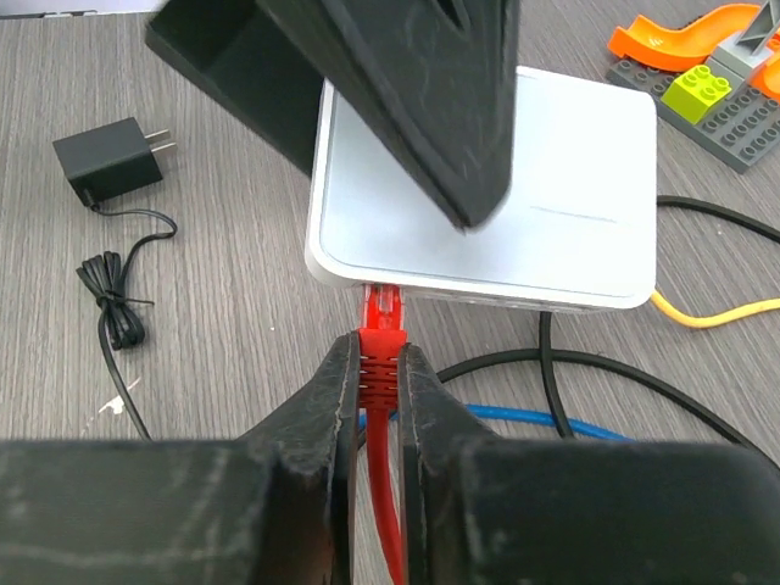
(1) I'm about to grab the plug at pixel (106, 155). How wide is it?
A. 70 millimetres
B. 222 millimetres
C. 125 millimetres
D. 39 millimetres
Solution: D
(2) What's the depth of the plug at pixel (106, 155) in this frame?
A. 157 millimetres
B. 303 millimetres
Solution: B
